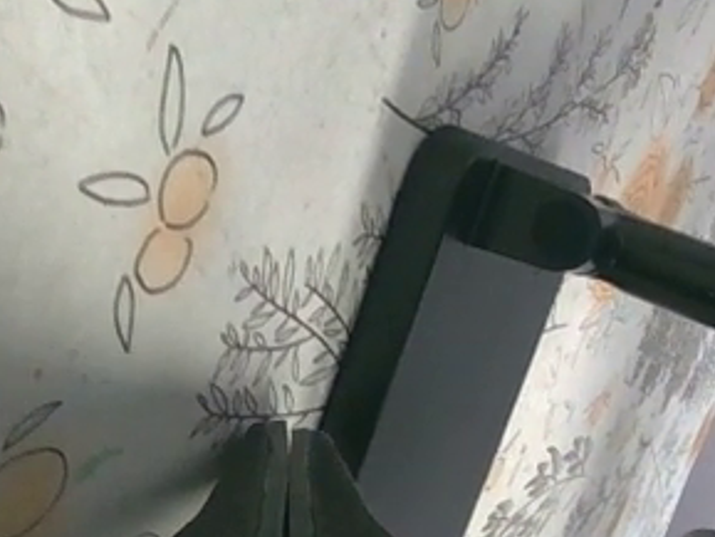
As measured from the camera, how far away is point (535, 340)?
232 millimetres

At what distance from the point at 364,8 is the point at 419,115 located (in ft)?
0.087

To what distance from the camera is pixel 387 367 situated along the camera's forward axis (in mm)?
168

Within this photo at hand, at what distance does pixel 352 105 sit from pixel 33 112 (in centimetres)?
5.5

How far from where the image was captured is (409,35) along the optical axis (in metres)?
0.145

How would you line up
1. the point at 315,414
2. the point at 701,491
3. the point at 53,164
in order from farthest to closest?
the point at 701,491
the point at 315,414
the point at 53,164

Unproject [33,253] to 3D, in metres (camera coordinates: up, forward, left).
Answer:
(0.001, 0.097, 0.030)

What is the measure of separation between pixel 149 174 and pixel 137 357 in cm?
2.2

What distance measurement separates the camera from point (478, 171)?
0.163 metres

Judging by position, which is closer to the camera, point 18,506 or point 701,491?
point 18,506

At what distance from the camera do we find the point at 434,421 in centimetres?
19.4

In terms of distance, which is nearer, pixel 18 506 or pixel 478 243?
pixel 18 506

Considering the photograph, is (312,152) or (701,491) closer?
(312,152)

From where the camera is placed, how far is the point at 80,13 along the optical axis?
92mm

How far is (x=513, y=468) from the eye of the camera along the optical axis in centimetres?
27.9

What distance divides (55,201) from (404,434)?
9.9 cm

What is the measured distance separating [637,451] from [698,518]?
0.313m

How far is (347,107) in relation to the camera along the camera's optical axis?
0.137 metres

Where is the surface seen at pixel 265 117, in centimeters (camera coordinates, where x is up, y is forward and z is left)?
(1.7, 12.2, 1.1)

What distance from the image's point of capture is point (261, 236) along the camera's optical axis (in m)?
0.131

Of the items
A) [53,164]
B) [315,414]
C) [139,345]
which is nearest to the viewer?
[53,164]

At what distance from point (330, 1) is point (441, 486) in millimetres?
116

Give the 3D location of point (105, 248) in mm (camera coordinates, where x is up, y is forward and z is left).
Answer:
(2, 106, 25)
